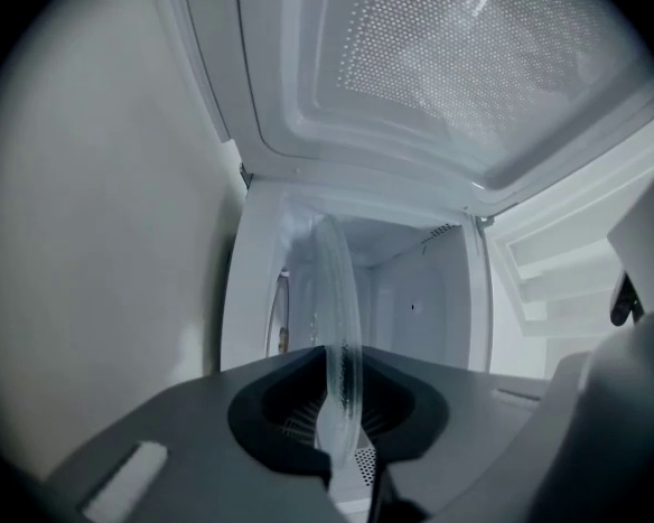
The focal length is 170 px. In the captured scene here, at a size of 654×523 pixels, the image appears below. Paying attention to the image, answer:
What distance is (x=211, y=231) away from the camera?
11.0 cm

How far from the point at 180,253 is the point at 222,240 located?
0.04 meters

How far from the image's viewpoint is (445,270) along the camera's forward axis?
0.15 meters

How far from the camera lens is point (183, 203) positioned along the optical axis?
0.08 meters

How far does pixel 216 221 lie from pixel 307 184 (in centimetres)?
7.4

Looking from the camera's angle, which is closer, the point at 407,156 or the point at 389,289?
the point at 407,156

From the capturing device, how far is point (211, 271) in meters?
0.11

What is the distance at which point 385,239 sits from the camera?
0.23 m

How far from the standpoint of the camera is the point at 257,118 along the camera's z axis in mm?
72

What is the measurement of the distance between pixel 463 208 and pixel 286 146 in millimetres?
153

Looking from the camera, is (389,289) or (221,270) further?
(389,289)

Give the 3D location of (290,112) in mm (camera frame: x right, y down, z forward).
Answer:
(-20, -79, 73)

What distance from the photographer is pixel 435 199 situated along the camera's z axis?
122 mm

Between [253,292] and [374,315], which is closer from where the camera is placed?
[253,292]

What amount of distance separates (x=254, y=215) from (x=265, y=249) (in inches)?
1.07

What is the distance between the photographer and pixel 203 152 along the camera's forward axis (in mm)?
82

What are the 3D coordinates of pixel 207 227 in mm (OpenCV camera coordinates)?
(-84, -24, 105)
